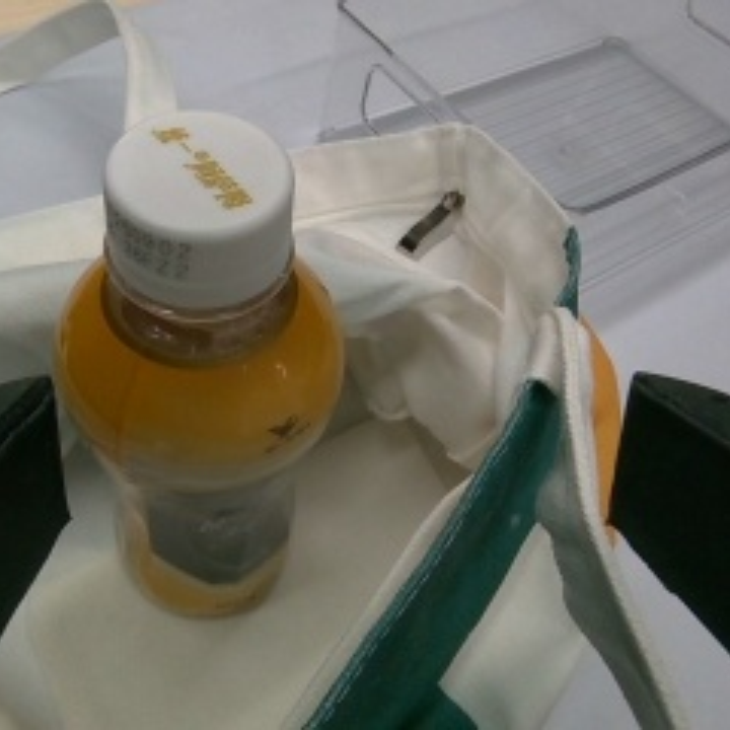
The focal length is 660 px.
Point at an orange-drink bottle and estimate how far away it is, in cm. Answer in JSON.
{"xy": [199, 357], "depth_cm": 11.4}
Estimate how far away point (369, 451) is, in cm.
25.7
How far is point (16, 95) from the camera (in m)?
0.361
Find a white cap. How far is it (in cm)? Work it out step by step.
Location: (199, 168)
Edge pixels: (197, 114), (197, 308)
Apparent size = 308 − 114 = 194 px
Real size ≈ 3.2 cm
Distance from the camera = focal length × real size / apparent size = 660 × 3.2 / 194 = 10.9 cm
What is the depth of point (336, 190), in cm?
26.2
